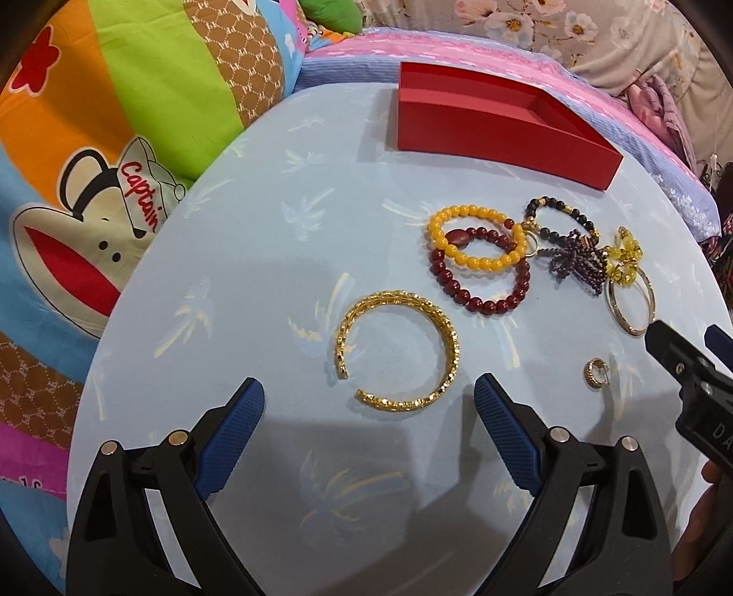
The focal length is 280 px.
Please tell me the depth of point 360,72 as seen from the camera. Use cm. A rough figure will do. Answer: 40 centimeters
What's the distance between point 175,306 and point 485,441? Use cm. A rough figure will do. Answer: 18 centimeters
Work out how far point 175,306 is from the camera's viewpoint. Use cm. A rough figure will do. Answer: 15 centimeters
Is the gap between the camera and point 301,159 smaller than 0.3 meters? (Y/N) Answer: Y
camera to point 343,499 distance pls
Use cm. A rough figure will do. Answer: 9 centimeters
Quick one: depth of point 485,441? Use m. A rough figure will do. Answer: 0.10 meters
